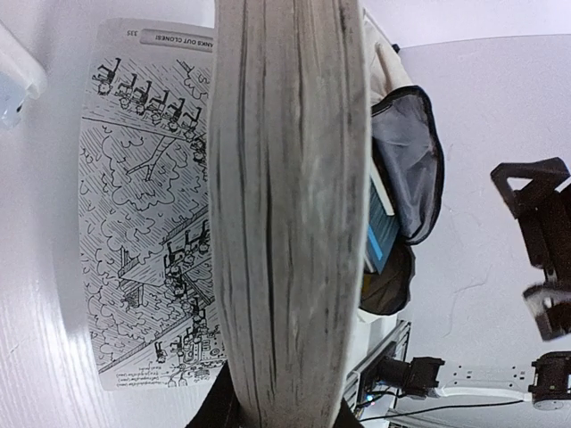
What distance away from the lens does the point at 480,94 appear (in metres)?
0.612

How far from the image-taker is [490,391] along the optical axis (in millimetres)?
376

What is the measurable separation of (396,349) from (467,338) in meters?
0.191

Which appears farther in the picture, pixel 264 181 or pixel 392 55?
pixel 392 55

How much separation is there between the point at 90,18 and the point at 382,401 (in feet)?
3.009

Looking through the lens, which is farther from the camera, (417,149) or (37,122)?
(417,149)

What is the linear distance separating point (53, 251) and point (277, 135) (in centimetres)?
17.6

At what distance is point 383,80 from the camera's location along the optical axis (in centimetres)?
38.5

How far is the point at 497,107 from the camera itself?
586mm

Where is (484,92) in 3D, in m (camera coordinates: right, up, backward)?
(0.520, 0.292, -0.604)

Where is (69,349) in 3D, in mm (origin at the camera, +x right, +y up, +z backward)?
(-139, -94, -154)

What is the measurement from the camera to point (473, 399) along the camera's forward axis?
590mm

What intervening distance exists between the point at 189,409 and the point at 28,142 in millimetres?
252

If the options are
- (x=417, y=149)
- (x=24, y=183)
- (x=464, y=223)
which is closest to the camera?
(x=24, y=183)

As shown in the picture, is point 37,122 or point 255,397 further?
point 37,122

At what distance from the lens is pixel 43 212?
0.146 m

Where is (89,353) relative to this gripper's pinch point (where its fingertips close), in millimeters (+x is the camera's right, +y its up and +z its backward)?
(-130, -48, -72)

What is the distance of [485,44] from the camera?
23.12 inches

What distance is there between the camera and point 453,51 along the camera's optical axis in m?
0.647

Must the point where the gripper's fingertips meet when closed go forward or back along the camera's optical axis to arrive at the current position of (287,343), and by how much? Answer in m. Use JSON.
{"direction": "back", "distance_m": 0.040}

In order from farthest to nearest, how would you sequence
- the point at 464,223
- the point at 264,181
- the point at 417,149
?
1. the point at 464,223
2. the point at 417,149
3. the point at 264,181

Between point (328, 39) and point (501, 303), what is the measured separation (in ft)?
2.589

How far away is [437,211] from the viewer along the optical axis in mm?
460

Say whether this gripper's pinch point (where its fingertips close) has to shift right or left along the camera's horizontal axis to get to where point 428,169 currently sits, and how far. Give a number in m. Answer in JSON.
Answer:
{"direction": "right", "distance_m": 0.231}

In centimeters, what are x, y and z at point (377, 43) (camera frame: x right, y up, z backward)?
(15.7, 26.0, -41.3)

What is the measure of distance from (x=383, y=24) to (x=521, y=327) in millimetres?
816

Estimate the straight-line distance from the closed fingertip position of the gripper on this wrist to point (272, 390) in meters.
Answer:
0.041
